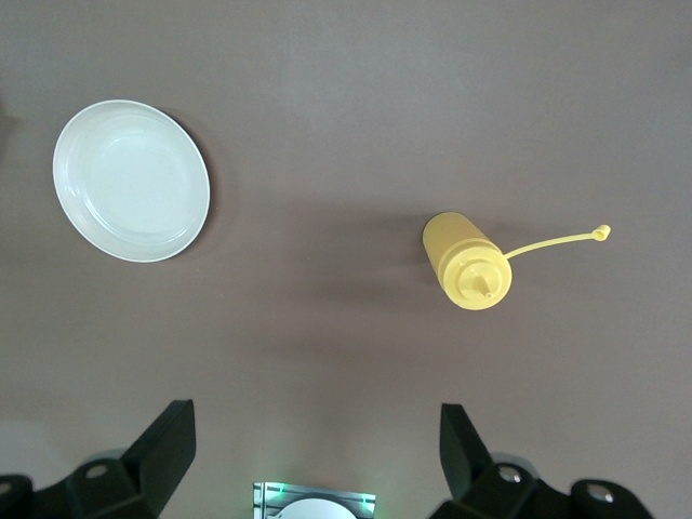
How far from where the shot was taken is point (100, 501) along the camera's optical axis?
91 mm

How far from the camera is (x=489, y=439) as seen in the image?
24.26 inches

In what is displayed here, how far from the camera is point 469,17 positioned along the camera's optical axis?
0.457 meters

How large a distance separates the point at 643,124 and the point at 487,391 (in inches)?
15.35

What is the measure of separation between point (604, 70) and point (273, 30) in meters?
0.377

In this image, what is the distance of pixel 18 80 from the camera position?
0.507 meters

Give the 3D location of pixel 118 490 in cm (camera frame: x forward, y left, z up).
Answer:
(9.6, 5.3, -5.3)

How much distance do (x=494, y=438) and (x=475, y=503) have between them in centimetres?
59.5

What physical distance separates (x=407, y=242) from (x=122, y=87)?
39.7cm

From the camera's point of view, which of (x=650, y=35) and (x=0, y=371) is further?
(x=0, y=371)

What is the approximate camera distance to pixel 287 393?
0.614 meters

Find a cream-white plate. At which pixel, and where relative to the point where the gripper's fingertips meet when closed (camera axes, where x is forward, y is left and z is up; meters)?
(131,180), offset (0.367, 0.267, 0.163)

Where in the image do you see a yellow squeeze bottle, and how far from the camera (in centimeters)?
(467, 263), 36.9 centimeters

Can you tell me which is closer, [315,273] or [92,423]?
[315,273]

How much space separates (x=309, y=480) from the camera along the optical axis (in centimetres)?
65.9

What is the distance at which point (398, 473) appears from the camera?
644 mm

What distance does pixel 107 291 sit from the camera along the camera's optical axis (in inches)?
22.98

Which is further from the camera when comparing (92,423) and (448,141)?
(92,423)

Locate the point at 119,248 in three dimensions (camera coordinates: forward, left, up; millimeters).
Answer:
(549, 303, 17)
